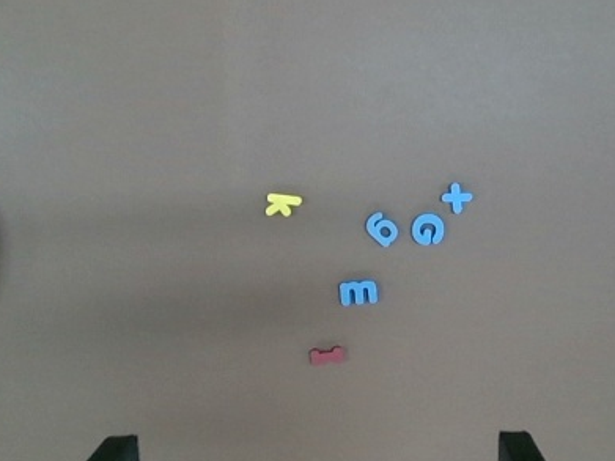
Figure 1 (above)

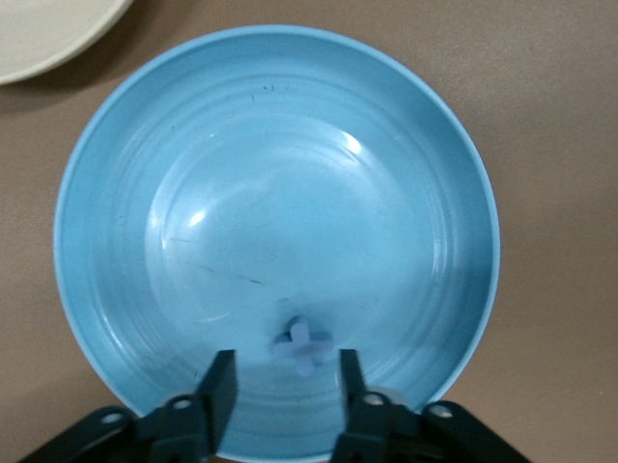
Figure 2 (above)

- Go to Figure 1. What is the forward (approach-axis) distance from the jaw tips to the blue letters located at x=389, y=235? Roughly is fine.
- around 44 centimeters
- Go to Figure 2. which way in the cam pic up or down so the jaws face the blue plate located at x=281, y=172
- up
